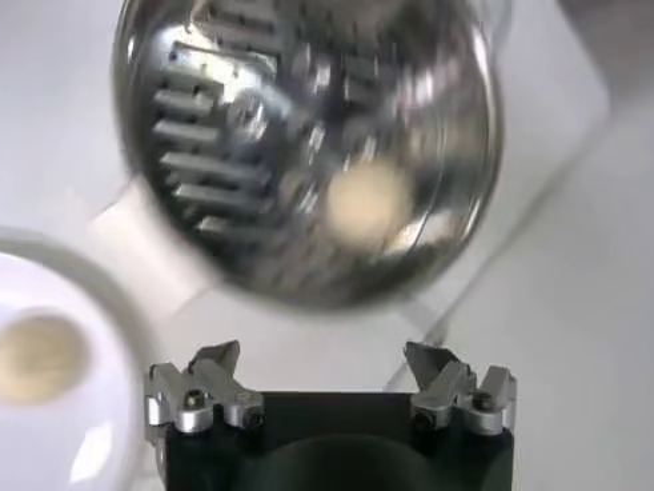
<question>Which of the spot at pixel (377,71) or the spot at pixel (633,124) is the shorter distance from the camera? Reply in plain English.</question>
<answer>Between the spot at pixel (633,124) and the spot at pixel (377,71), the nearer to the camera turns out to be the spot at pixel (377,71).</answer>
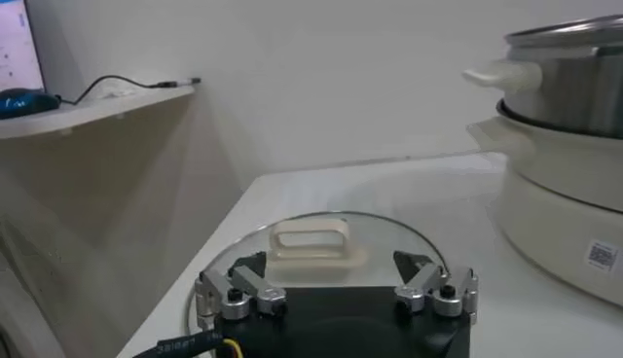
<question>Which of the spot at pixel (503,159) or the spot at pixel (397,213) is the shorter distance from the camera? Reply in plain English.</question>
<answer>Between the spot at pixel (397,213) and the spot at pixel (503,159), the nearer to the camera turns out to be the spot at pixel (397,213).</answer>
